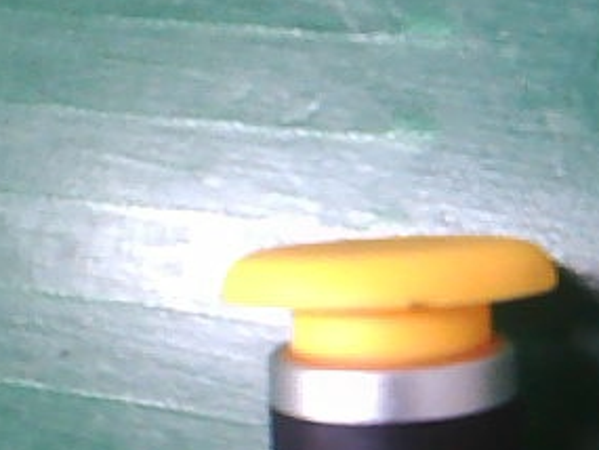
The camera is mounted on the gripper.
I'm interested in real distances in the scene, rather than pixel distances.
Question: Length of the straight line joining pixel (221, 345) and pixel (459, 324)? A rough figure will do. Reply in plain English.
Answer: It comes to 0.06 m.

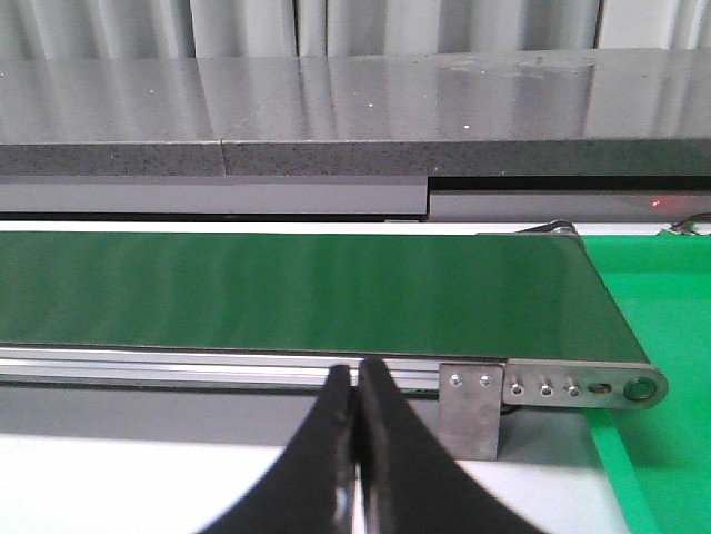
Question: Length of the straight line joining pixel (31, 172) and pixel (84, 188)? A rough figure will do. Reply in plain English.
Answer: It comes to 0.06 m.

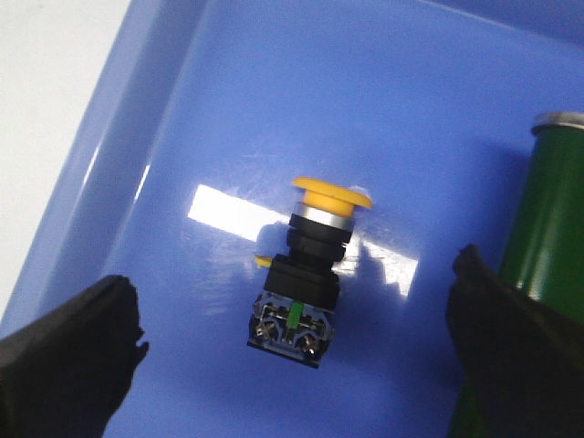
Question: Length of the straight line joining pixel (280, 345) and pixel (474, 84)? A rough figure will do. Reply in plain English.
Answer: It comes to 0.16 m.

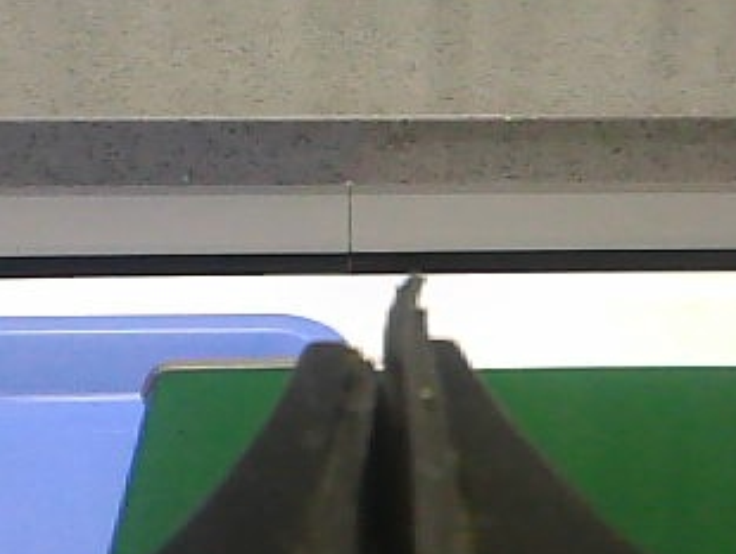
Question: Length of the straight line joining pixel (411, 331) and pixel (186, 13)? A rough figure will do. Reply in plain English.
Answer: It comes to 0.63 m.

